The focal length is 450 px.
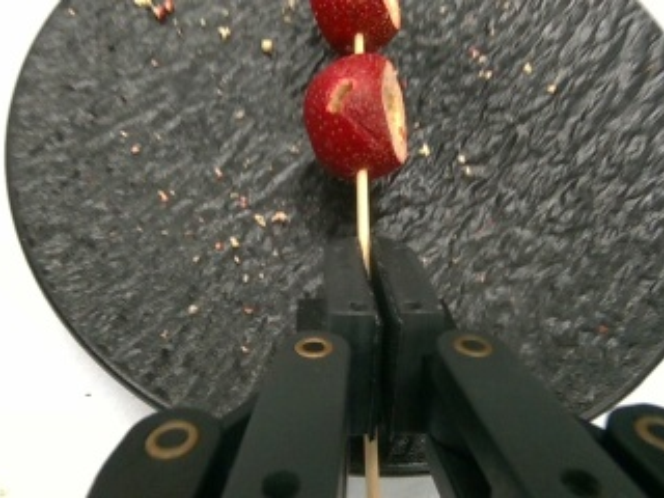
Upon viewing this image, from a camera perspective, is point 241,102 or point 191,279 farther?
point 241,102

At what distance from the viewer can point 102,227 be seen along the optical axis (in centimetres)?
11.8

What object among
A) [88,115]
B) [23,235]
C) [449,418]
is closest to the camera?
[449,418]

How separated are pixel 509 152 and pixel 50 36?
14.9cm

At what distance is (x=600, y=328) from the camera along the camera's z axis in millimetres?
116

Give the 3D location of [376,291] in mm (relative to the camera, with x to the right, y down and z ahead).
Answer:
(9, 9, 92)

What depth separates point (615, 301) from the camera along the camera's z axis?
0.394 ft

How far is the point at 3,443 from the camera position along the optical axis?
4.44 inches

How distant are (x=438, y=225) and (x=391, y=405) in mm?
69

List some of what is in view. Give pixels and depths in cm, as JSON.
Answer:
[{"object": "thin wooden skewer", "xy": [360, 208], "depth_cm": 10.9}]

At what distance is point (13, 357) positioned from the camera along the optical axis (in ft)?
0.396

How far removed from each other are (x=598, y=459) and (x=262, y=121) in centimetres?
12.6

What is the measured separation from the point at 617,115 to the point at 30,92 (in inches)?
7.13

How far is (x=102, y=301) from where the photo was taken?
0.353ft

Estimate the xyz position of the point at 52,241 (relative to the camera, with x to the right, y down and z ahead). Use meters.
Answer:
(-0.071, -0.002, 0.112)

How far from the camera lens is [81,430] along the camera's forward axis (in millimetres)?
115

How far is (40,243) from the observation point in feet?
0.362

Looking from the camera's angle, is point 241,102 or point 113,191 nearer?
point 113,191
